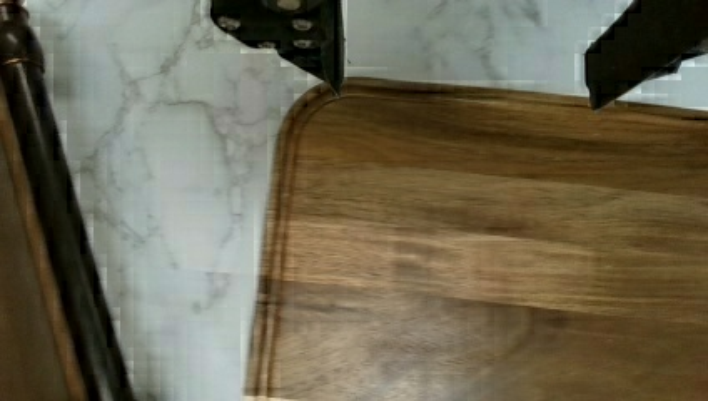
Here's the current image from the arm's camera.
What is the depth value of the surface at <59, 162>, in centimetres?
28.6 centimetres
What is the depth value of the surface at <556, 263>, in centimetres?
34.5 centimetres
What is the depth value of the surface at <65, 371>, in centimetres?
31.8 centimetres
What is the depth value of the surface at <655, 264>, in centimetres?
34.5 centimetres
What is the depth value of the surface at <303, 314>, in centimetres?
33.5 centimetres
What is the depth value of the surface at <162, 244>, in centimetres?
35.6 centimetres
